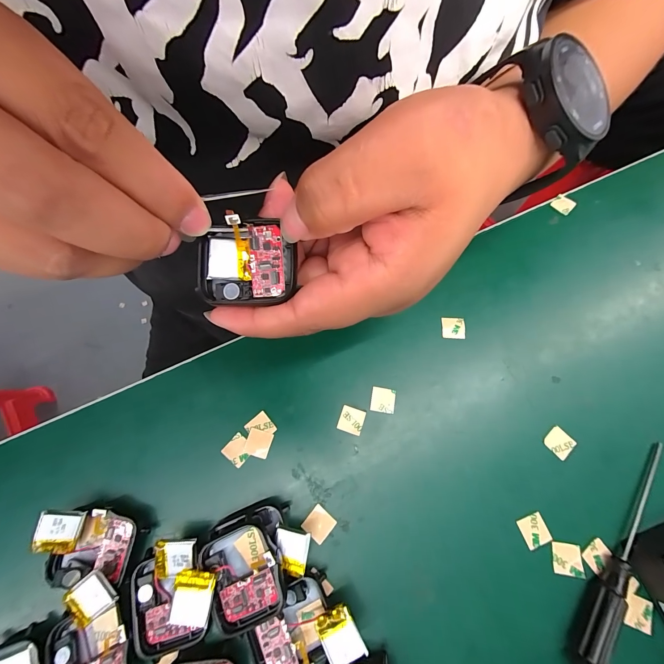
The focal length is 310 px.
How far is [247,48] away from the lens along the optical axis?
12.4 centimetres

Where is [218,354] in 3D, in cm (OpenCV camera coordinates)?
(-7.7, 1.5, 21.0)

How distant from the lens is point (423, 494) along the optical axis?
0.19 meters

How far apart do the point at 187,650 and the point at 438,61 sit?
304 millimetres

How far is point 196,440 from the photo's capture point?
19.6 cm

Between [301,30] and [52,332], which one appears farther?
[52,332]

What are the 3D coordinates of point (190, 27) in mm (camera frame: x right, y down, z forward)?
(-55, -118, 120)

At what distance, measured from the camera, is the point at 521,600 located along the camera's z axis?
16.9 cm

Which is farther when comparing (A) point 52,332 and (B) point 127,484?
(A) point 52,332

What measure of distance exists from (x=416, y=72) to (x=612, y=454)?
24.1 cm

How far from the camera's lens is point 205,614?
147 mm

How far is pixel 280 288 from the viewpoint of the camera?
0.13 m

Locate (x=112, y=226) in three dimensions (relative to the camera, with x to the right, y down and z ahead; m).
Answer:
(-0.067, -0.032, 0.095)

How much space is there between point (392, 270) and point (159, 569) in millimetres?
190

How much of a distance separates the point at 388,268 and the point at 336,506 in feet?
0.48

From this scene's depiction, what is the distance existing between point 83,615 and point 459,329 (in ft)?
0.87

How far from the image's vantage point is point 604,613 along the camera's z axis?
158 mm

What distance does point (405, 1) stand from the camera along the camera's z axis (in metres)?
0.12

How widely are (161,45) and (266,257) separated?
93 mm

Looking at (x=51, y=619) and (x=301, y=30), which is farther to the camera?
(x=51, y=619)

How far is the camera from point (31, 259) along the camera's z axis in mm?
97

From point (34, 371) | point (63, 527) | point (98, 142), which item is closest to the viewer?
point (98, 142)

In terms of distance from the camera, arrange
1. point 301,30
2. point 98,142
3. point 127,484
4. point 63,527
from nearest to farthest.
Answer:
1. point 98,142
2. point 301,30
3. point 63,527
4. point 127,484
